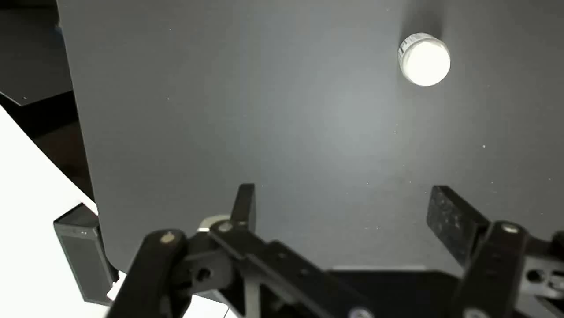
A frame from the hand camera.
1. Looking at this photo, what's the depth of the spot at (538, 27)? I need it in meters. A rough figure will do. Number only.
0.39
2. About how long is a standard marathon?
About 42.2 kilometres
3. Which is the closer of the two, the container at (424, 62) or the spot at (390, 251)?
container at (424, 62)
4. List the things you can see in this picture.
White-topped container, dark tabletop, black gripper
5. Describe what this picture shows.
A small round white-topped container sits on a dark grey surface, seen from above with a black robotic gripper at the bottom of the view.
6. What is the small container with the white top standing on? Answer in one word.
Table
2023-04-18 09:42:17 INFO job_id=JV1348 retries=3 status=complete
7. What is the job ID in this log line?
The job ID is JV1348.
8. Next, the distance between the spot at (335, 166) and the container at (424, 62). I need it in meters. A rough figure will do. Number only.
0.23
9. Answer this for the image: the spot at (72, 296) closer to the camera than the spot at (347, 109)?
no
